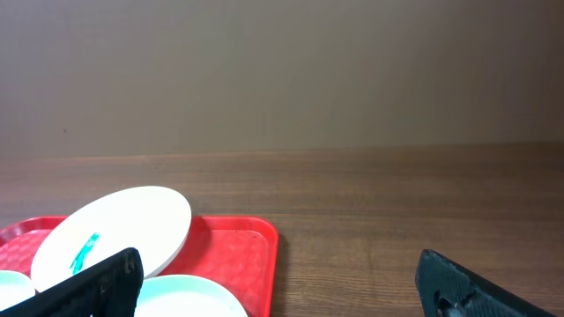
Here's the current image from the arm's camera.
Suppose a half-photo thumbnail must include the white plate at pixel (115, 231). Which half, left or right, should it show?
Left.

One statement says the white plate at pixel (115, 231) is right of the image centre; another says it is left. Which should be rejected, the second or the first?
The first.

